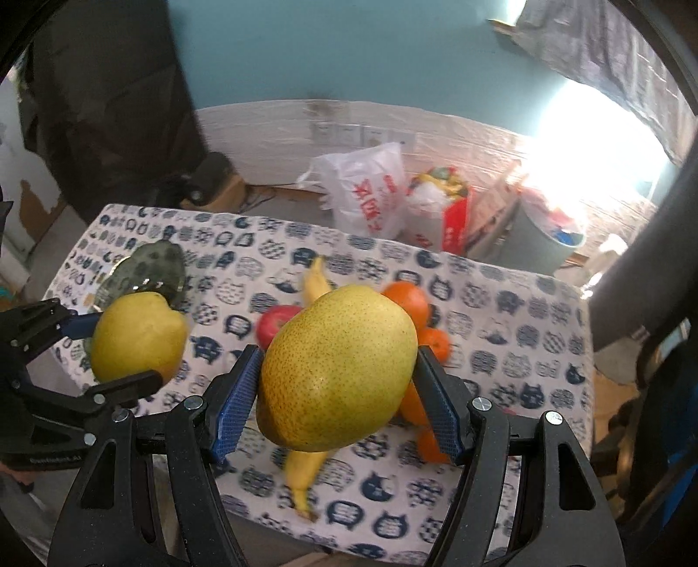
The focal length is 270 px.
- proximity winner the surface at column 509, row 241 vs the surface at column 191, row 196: the surface at column 509, row 241
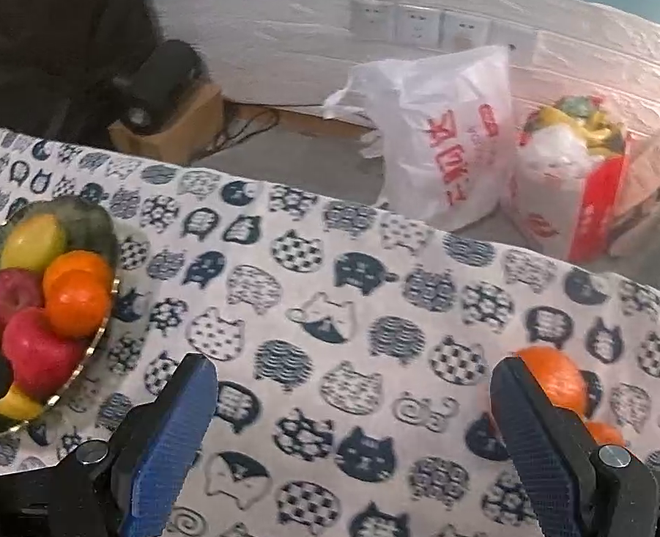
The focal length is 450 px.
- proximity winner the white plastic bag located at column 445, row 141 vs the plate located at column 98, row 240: the plate
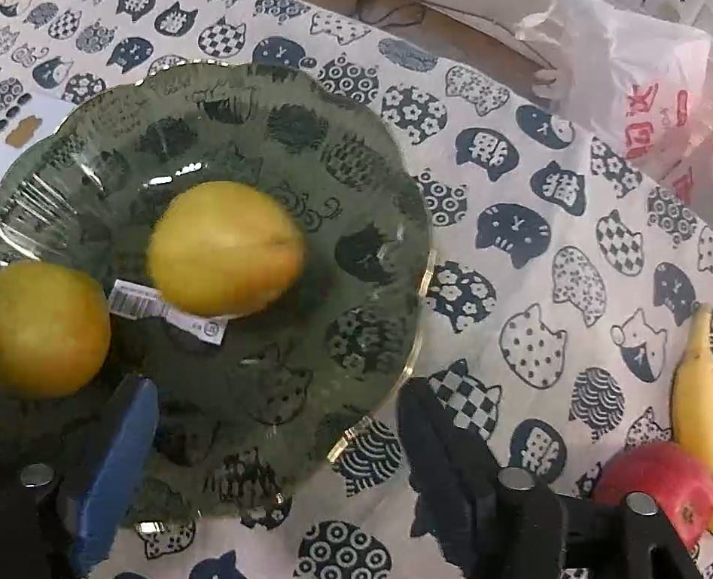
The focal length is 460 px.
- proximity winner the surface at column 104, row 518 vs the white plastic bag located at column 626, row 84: the surface at column 104, row 518
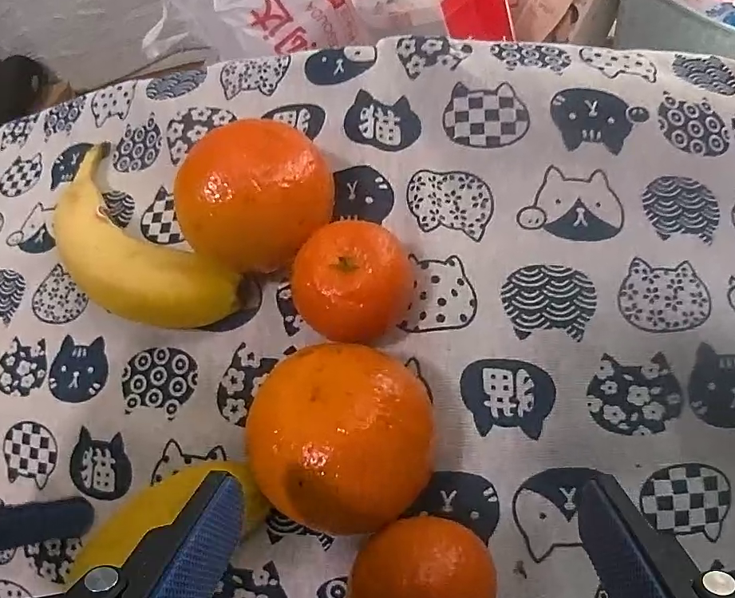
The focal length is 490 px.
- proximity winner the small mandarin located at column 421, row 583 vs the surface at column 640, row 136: the small mandarin located at column 421, row 583
